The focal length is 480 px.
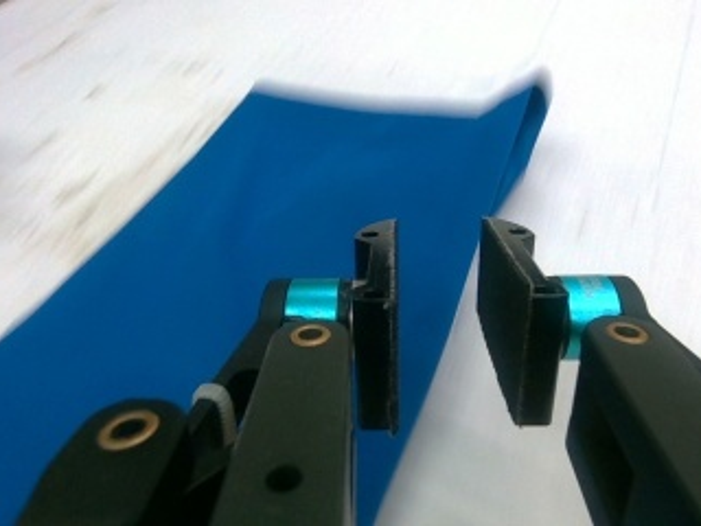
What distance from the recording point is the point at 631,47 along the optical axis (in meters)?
0.233

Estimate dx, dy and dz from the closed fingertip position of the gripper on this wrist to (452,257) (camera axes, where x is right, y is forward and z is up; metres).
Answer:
(0.020, 0.064, 0.008)

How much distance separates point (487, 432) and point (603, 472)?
0.079 metres

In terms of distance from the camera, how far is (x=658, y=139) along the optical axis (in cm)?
19.1

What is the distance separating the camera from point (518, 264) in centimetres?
8.6

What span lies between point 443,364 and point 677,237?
0.097 m

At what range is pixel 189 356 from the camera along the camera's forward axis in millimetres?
182

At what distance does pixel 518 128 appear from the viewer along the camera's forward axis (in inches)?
7.92

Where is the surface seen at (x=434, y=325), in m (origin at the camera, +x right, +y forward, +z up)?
(0.029, 0.163, -0.022)

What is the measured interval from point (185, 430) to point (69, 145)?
1.055ft

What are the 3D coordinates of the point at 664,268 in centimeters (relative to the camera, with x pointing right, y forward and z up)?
(10.9, 15.5, -0.2)

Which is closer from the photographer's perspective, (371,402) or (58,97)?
(371,402)

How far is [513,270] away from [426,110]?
161 millimetres

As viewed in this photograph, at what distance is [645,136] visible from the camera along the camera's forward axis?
0.193 meters

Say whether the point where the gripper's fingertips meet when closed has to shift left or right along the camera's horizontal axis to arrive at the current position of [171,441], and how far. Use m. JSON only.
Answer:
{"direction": "left", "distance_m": 0.039}

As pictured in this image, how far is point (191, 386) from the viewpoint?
173 millimetres

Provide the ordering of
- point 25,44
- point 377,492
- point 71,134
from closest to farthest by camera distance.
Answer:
point 377,492
point 71,134
point 25,44

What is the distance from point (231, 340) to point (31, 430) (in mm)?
79

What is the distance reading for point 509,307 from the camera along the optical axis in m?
0.089

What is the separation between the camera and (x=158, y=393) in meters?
0.176

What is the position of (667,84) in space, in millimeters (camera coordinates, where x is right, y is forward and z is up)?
(148, 209, 84)

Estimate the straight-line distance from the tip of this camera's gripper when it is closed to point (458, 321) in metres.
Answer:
0.059

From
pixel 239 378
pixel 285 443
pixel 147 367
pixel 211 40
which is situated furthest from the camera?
pixel 211 40

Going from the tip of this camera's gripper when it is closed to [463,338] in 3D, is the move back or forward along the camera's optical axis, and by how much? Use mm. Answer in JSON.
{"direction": "forward", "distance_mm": 50}

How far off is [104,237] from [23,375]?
75 mm

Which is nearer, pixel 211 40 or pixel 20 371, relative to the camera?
pixel 20 371

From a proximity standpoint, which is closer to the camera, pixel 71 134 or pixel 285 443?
pixel 285 443
